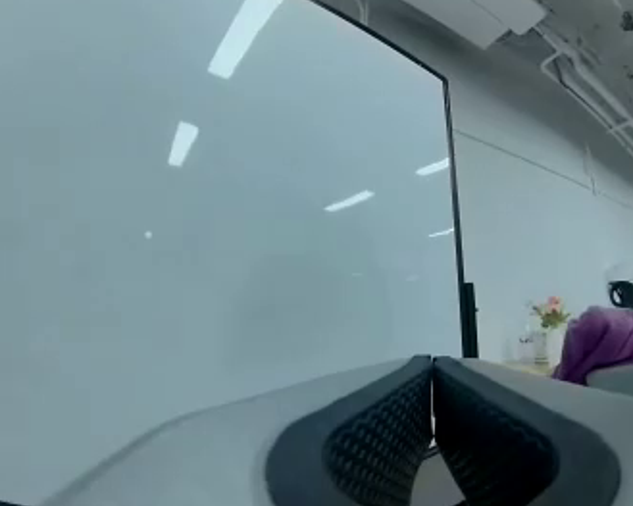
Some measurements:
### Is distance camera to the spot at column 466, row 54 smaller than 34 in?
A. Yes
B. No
B

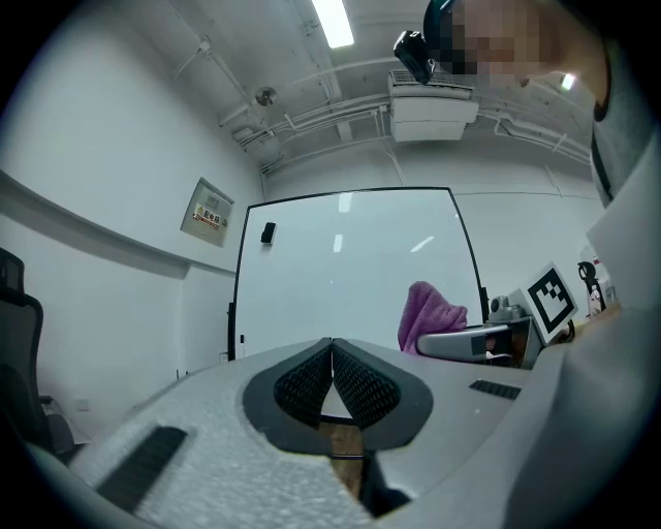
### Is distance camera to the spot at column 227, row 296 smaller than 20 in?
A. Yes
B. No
B

